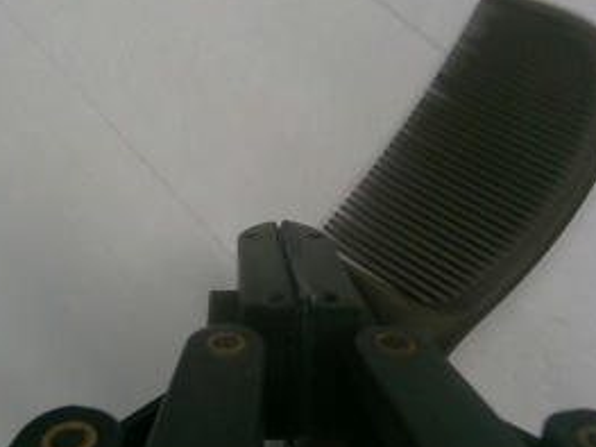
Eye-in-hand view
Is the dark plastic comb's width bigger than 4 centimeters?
Yes

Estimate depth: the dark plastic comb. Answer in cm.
Seen from the camera, the dark plastic comb lies at a depth of 14.1 centimeters.

